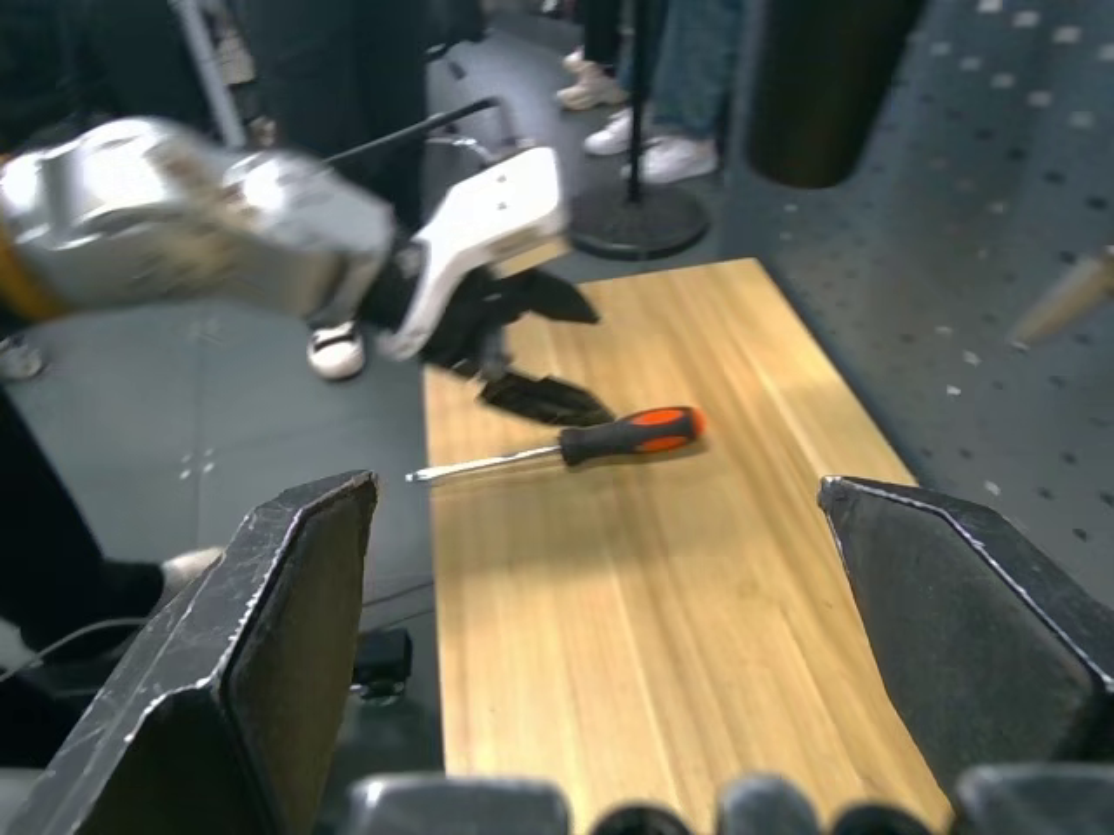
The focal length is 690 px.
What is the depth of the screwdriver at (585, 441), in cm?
42.3
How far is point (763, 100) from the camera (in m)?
0.326
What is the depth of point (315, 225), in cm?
29.6
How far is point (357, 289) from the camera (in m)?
0.321
